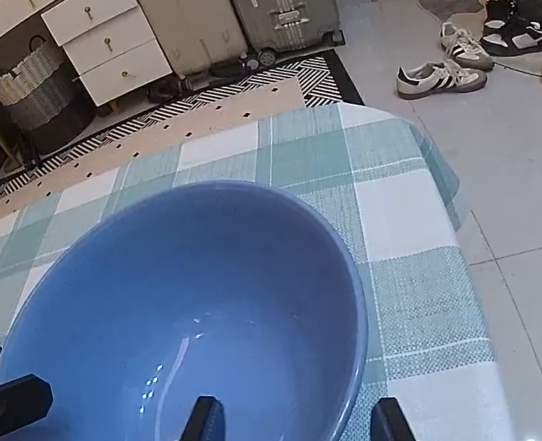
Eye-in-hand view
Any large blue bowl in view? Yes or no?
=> yes
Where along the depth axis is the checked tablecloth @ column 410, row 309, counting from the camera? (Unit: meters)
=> 0.247 meters
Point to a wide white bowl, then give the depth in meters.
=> wide white bowl not found
